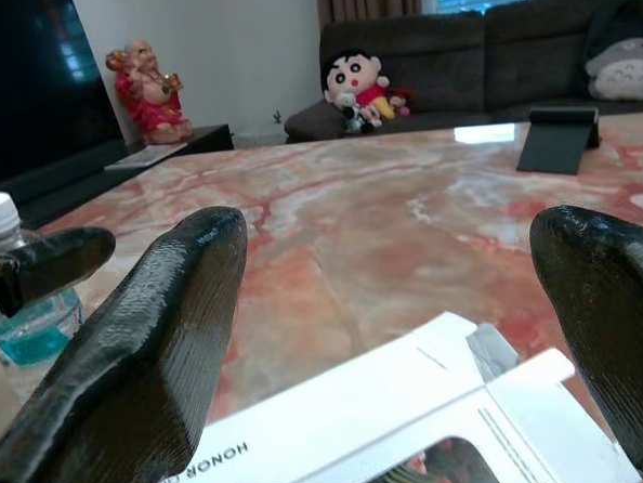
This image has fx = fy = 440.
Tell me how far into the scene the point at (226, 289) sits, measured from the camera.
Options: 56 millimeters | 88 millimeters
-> 88 millimeters
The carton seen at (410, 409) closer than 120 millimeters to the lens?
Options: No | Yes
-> No
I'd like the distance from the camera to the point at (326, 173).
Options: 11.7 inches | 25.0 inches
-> 25.0 inches
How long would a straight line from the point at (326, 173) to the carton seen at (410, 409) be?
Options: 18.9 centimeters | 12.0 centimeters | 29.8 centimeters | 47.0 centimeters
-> 47.0 centimeters
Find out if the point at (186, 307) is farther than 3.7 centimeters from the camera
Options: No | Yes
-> Yes
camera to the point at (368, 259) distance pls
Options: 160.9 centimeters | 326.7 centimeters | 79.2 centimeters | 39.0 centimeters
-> 39.0 centimeters
